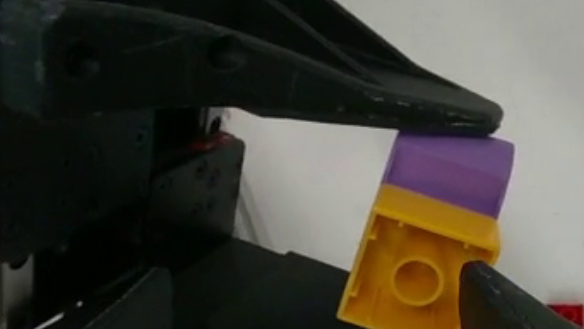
If the image were rotated by two quarter turns, would the purple lego near (463, 172) sit on the left or right?
left

When a scanner sweeps this picture from top to bottom, does it reach the purple lego near (463, 172) later than the orange-yellow brick near (417, 244)?
no

If I poke the orange-yellow brick near (417, 244) on its right side, will it slide toward the centre of the photo?
yes

